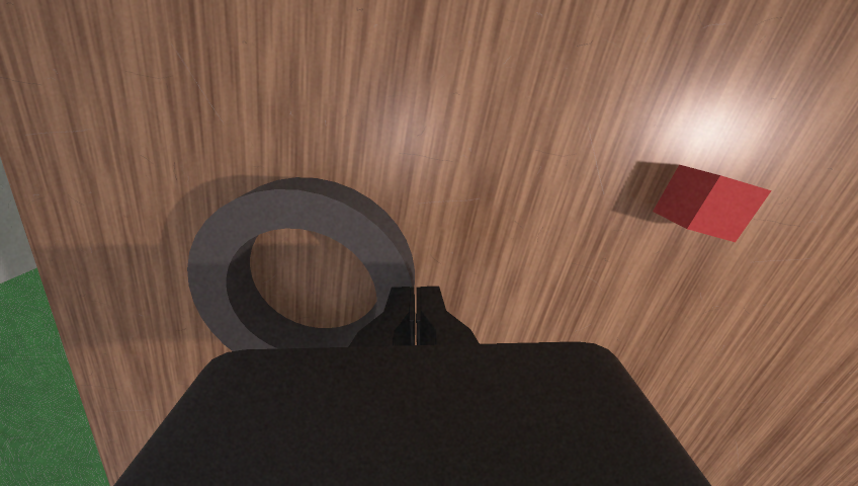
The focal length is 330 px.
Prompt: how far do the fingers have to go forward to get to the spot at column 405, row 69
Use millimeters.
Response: 30mm.

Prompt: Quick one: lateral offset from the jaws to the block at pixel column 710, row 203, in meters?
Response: Right by 0.132m.

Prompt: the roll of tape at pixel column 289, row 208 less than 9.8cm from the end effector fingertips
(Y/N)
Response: Y.

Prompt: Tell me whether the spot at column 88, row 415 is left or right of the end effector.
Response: Left.

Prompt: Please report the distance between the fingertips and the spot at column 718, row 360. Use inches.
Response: 8.2in.

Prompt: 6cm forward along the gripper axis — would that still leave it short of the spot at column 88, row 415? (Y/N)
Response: N.

